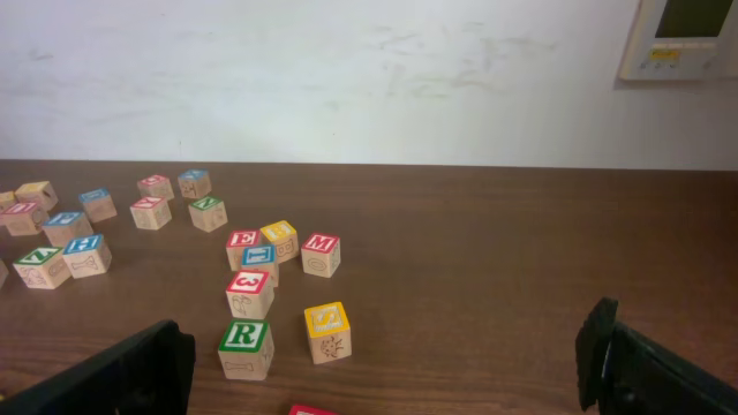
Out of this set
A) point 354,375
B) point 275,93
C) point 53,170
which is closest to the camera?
point 354,375

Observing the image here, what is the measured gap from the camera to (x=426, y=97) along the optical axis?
56.8cm

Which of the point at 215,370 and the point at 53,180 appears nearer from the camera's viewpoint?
the point at 215,370

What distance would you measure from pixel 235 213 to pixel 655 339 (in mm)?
460

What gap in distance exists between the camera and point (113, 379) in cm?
6.7

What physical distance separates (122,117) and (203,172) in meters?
0.222

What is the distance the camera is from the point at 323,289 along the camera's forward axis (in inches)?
14.25

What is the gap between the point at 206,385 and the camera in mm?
274

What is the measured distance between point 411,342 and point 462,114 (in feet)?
1.277

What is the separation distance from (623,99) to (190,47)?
25.46 inches

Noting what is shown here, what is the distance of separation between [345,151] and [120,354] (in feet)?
1.855

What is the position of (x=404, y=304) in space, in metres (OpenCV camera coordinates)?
(0.035, 0.090, 0.343)

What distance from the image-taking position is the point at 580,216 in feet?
1.555

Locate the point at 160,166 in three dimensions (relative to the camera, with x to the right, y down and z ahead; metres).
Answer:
(-0.349, -0.068, 0.635)

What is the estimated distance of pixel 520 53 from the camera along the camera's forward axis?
1.732 ft

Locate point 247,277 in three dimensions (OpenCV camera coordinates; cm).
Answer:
(-10.5, 6.3, 33.3)

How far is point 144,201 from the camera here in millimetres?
460

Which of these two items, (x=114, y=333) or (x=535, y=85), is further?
(x=535, y=85)

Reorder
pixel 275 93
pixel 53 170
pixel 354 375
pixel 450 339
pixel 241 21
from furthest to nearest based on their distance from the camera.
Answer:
pixel 53 170 → pixel 275 93 → pixel 241 21 → pixel 450 339 → pixel 354 375

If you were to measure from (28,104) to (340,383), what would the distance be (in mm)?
711

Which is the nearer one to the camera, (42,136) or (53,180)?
(53,180)

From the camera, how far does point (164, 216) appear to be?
18.35 inches

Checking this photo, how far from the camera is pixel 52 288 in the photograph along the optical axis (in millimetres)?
367
